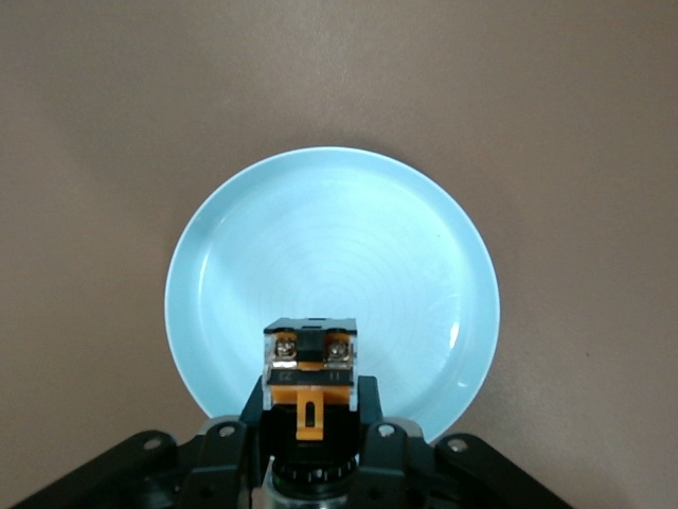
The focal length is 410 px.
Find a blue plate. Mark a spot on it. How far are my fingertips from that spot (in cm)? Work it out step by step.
Where the fingertips would meet: at (316, 414), depth: about 16.4 cm
Blue plate: at (333, 232), depth: about 23.5 cm
Forward = object depth - fingertip depth = 23.5 - 16.4 = 7.1 cm
Right of the fingertips: about 0.5 cm
Down from the fingertips: about -7.7 cm
Total distance = sqrt(forward^2 + right^2 + down^2) = sqrt(7.1^2 + 0.5^2 + (-7.7)^2) = 10.5 cm
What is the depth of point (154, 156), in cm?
23.6
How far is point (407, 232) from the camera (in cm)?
23.1
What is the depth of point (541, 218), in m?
0.234
